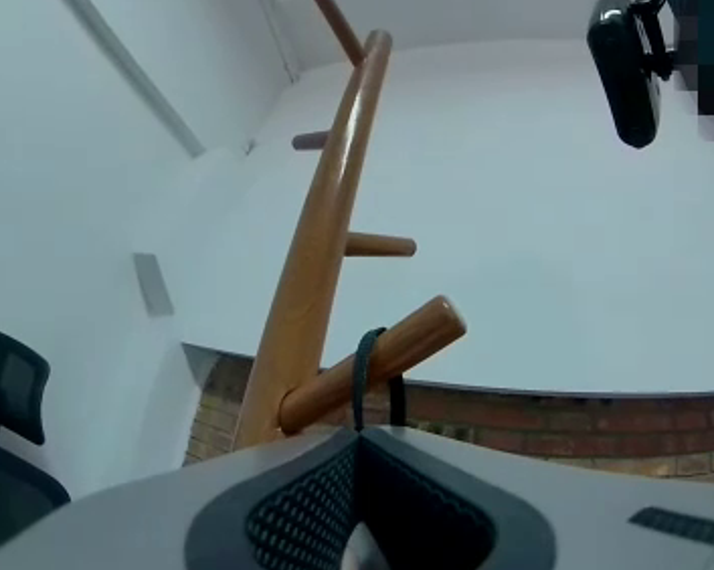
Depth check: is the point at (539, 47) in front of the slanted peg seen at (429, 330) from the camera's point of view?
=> no
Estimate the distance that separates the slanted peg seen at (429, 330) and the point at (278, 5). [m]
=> 1.972m
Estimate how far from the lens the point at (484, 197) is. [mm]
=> 840mm
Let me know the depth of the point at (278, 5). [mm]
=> 1272mm
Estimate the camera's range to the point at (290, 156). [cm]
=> 117.5cm
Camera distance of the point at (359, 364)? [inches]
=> 4.6in
